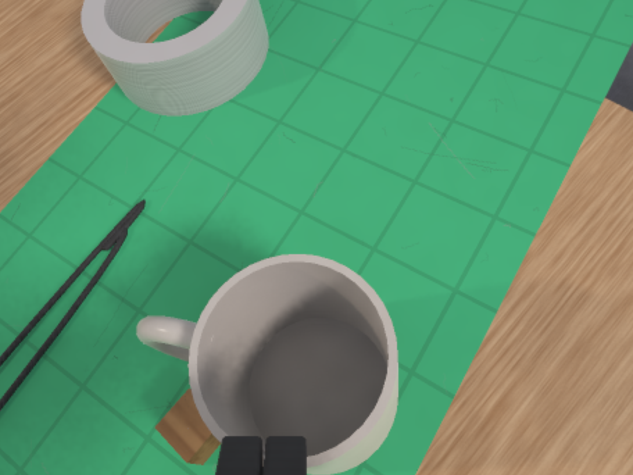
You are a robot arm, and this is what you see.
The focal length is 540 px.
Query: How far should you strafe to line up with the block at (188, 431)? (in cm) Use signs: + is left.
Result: +3.8
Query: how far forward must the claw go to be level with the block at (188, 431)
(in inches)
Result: 2.9
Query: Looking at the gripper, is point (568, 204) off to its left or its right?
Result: right
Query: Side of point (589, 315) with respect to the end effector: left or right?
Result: right
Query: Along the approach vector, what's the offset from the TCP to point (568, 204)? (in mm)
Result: 142
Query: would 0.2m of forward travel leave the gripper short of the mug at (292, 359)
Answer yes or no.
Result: No
